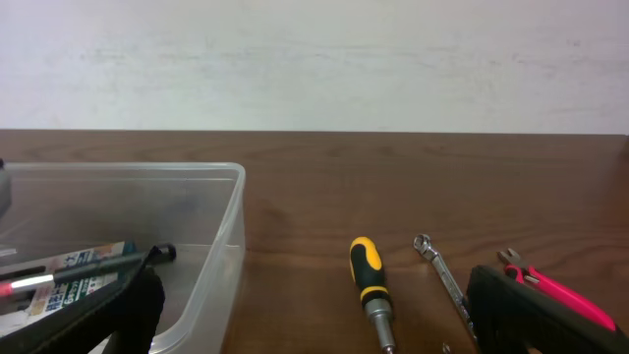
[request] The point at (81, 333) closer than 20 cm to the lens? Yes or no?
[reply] Yes.
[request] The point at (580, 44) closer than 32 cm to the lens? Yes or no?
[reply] No.
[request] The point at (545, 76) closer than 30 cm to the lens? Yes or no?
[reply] No.
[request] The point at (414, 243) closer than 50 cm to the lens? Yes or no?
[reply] Yes.
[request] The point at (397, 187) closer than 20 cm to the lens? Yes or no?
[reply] No.
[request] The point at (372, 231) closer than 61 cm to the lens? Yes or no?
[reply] Yes.
